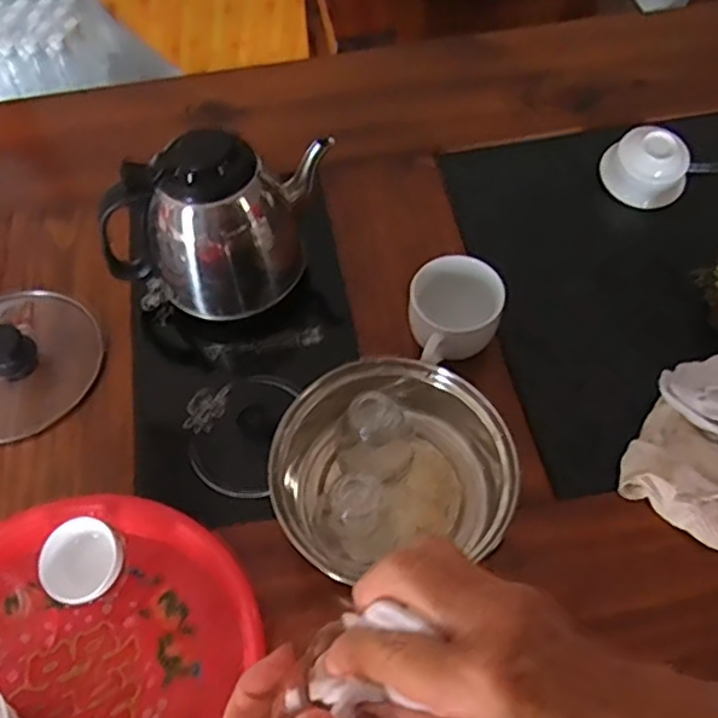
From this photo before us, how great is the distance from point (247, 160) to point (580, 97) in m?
0.432

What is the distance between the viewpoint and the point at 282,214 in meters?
0.585

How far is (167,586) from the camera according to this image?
50.3 centimetres

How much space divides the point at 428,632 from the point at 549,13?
53.70 inches

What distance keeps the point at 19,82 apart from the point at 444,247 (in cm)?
125.1

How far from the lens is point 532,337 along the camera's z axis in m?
0.616

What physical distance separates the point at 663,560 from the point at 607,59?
0.560 metres

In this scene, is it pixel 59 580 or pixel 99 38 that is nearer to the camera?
pixel 59 580

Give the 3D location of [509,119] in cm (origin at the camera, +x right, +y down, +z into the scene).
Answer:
(16.8, -26.8, 76.7)

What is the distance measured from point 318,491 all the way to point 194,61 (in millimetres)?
1511

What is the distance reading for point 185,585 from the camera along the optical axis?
0.500 m

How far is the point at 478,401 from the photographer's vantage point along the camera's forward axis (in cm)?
48.5

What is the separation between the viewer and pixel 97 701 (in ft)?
1.530

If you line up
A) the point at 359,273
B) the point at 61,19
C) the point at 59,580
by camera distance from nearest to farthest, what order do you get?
1. the point at 59,580
2. the point at 359,273
3. the point at 61,19

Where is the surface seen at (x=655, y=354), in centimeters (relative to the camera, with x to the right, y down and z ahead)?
(25.2, -0.4, 58.6)

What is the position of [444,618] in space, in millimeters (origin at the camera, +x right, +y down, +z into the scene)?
(32, 98, 261)

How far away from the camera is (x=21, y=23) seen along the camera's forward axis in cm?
147.9

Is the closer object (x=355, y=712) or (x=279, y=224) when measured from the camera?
(x=355, y=712)

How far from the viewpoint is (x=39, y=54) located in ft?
4.754

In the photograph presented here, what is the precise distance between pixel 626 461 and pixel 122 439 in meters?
0.407

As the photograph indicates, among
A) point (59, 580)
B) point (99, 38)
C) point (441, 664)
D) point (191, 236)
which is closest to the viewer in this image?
point (441, 664)

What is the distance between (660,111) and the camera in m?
0.790
